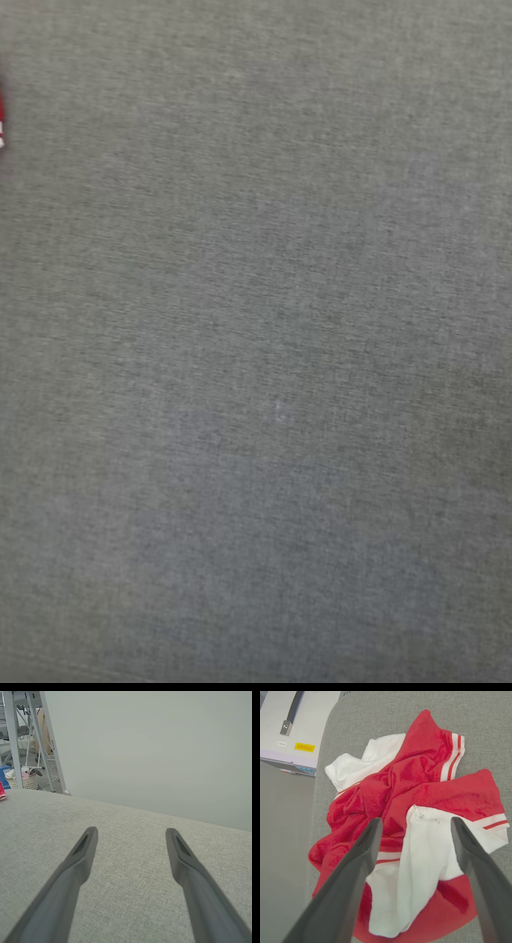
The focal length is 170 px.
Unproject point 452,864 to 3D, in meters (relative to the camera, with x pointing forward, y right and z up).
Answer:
(0.145, 0.059, -0.042)

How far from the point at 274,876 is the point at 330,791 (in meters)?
0.633

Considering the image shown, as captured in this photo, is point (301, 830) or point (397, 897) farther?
point (301, 830)

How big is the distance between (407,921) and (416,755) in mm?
157

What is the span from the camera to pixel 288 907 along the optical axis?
27.00 inches

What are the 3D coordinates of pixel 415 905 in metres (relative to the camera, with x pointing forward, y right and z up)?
(0.126, 0.022, -0.066)

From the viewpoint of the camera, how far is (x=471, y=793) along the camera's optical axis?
0.161m

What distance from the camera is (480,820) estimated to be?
163 mm

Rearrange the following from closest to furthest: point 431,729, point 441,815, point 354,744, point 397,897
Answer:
point 397,897 → point 441,815 → point 431,729 → point 354,744

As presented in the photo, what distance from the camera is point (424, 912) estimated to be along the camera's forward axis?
13.3 cm

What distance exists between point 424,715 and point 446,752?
4.6 cm

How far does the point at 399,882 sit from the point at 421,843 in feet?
0.113

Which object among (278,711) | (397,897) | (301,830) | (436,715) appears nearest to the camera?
(397,897)

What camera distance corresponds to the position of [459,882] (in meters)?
0.145

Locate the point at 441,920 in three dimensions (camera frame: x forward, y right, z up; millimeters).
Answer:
(130, 44, -81)

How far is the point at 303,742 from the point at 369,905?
0.518 meters

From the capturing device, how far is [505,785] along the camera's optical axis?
177 millimetres

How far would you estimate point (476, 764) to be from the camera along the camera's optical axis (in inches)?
7.47

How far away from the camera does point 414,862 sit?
133mm

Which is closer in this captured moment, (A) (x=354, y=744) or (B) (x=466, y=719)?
(B) (x=466, y=719)

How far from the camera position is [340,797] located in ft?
0.681

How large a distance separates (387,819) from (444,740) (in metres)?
0.118

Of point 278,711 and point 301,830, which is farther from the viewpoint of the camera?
point 301,830
